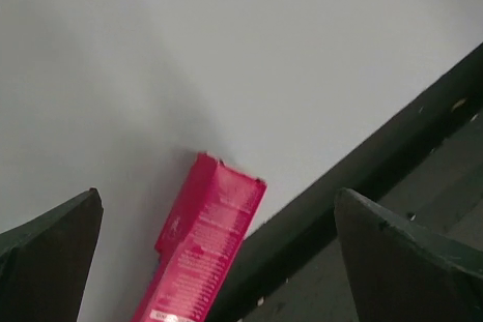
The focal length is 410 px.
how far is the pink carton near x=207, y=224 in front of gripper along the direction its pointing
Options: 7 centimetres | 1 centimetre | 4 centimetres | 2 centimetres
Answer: 2 centimetres
